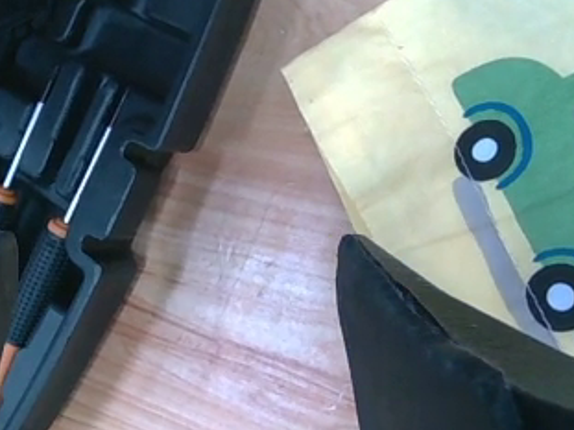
In this image, the depth of the surface at <333, 192> is roughly 23 cm.
The range from the camera to the surface at <187, 310> is 25 cm.
Taking depth into account, the surface at <550, 85> and the surface at <333, 192> are 7 cm apart.
Between the surface at <550, 85> and the surface at <349, 246>, the nearer to the camera turns out to be the surface at <349, 246>.
distance from the surface at <187, 310> to the surface at <4, 143> is roughly 9 cm
